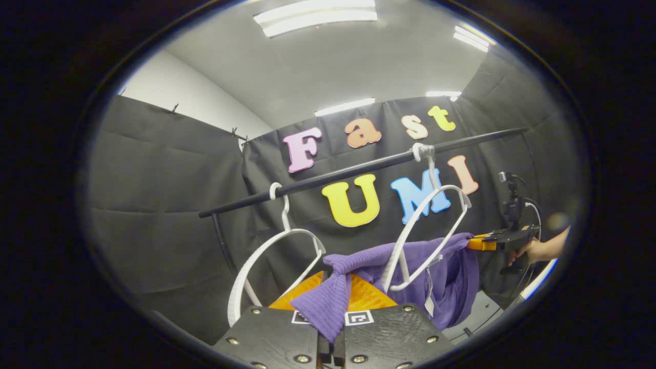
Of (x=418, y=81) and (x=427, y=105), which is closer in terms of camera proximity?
(x=427, y=105)

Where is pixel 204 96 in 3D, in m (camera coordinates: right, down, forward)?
(-1.388, -1.160, 1.171)

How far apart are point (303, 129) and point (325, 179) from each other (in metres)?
0.973

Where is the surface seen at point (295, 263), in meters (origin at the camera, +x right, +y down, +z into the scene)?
(-0.190, 0.522, 0.879)

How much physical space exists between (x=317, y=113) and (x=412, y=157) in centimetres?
283.3

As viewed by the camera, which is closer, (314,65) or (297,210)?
(297,210)

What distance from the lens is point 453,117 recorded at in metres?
0.967

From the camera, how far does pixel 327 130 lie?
1082 millimetres

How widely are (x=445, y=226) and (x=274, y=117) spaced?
2.956 metres

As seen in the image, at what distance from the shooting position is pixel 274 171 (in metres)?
1.055

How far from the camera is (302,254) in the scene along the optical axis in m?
0.889

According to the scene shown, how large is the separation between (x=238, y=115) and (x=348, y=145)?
5.682ft

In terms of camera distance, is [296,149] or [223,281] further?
[296,149]

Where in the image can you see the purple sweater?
(453, 284)

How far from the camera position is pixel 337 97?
2.320 metres

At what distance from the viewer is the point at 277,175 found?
1.047 m

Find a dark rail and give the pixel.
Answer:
(359, 171)

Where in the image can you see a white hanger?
(428, 231)

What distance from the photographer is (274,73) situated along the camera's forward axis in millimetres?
1602

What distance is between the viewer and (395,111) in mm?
1052
